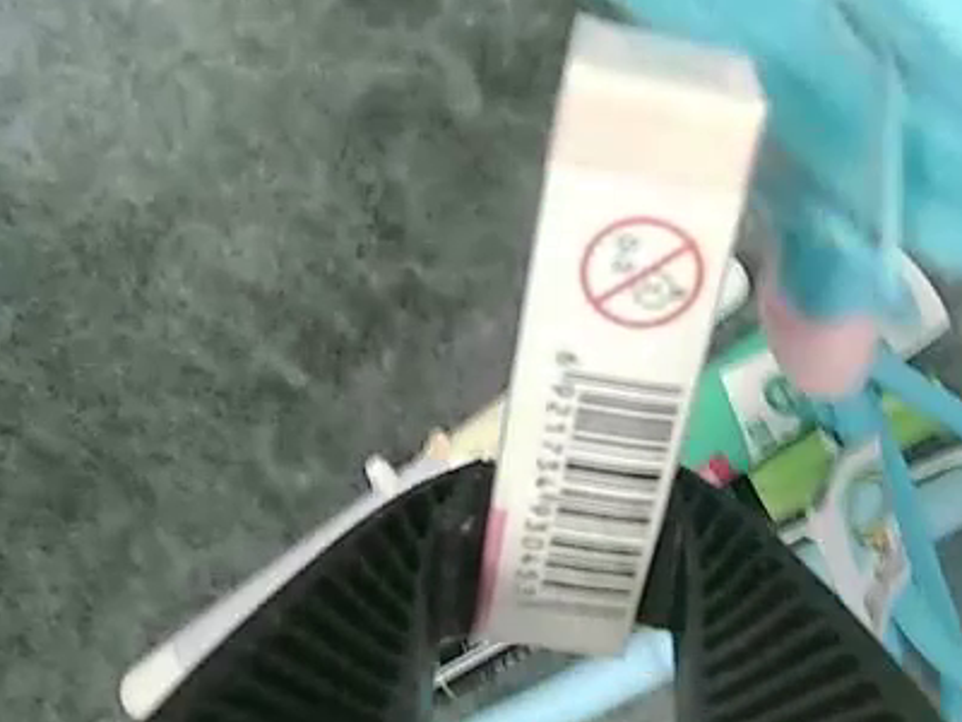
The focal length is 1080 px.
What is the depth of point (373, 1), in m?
0.193
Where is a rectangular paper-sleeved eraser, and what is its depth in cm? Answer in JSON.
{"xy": [652, 229], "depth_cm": 9.8}
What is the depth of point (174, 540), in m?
0.206
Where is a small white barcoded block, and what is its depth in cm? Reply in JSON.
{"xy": [619, 400], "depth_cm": 10.8}
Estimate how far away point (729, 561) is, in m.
0.113
